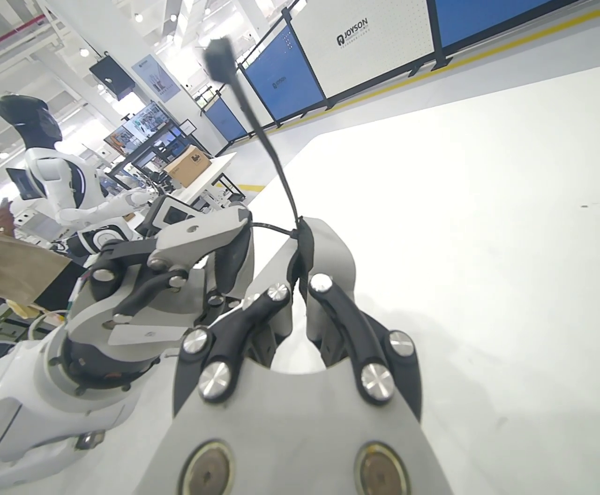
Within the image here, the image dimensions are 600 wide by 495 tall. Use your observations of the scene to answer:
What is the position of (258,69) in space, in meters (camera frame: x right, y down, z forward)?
(-0.733, -2.132, 2.726)

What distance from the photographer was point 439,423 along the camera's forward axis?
0.143 metres

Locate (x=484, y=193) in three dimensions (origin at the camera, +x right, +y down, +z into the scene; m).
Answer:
(0.185, -0.043, 0.227)

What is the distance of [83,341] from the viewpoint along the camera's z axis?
0.118m

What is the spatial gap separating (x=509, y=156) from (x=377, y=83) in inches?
94.78

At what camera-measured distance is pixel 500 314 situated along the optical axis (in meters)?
0.160

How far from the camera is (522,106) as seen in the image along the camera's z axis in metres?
0.271

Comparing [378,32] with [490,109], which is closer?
[490,109]

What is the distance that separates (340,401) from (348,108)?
8.635 ft

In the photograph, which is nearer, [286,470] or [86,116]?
[286,470]

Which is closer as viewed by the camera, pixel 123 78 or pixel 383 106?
pixel 383 106

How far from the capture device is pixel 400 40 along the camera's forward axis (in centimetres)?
172.6

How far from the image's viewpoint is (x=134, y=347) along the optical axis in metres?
0.136

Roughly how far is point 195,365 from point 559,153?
0.338 metres

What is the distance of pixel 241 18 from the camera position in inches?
148.41

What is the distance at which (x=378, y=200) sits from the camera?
0.309 metres

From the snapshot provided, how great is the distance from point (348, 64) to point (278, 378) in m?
2.689

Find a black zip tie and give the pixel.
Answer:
(276, 159)
